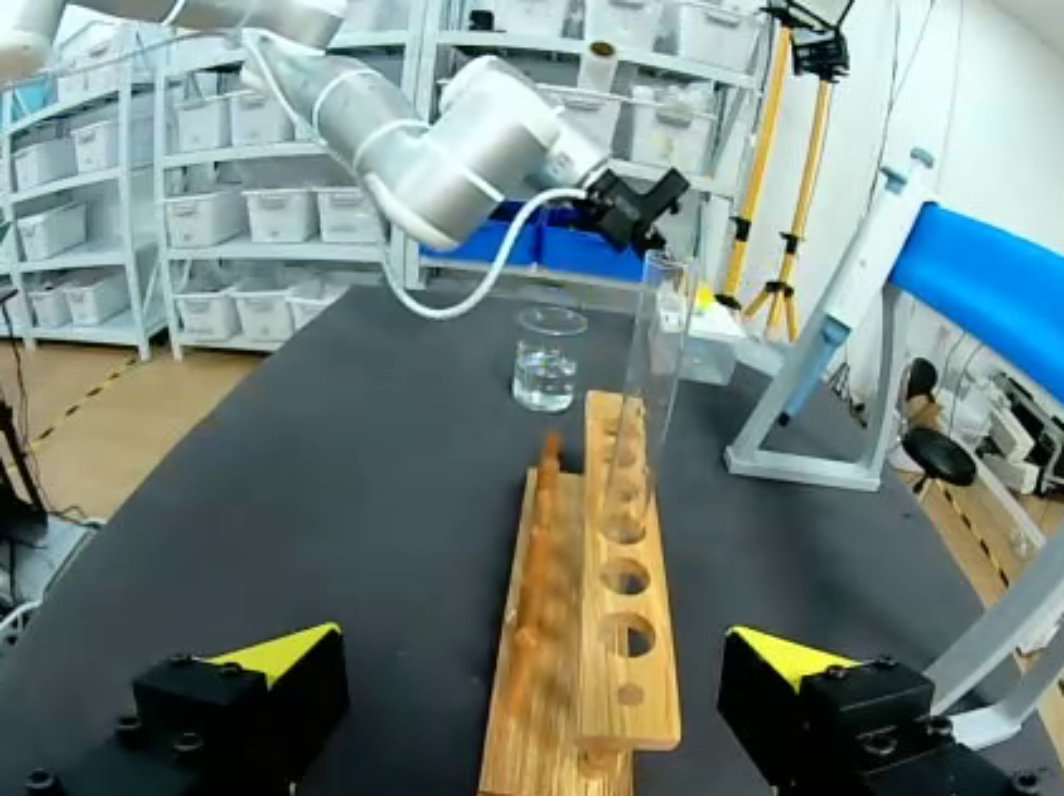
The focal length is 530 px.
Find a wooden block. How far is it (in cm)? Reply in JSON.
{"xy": [624, 663], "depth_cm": 17.7}
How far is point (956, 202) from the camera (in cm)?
191.3
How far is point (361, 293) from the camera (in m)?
0.74
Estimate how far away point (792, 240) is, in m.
1.74
